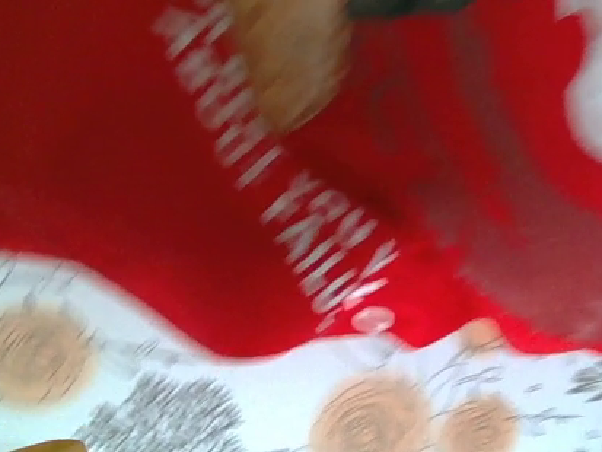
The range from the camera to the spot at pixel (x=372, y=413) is 187 mm.
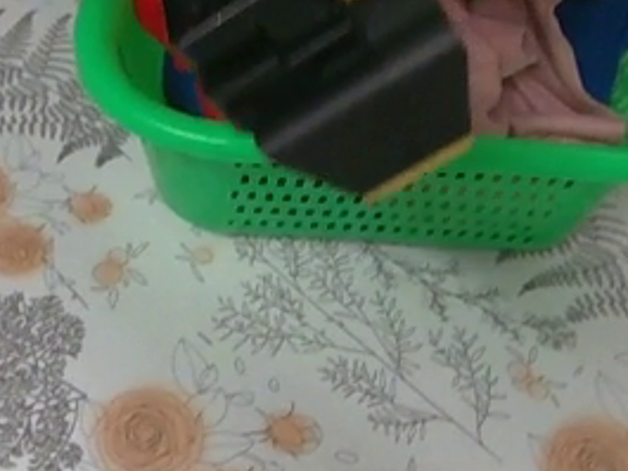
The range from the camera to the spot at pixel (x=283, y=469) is 355 mm.
